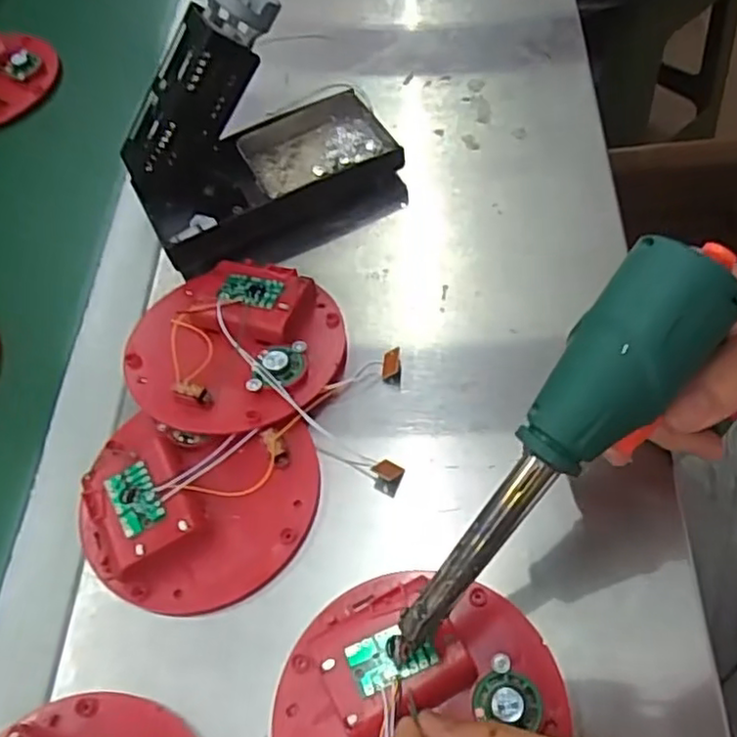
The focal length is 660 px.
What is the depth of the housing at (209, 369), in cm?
37.3
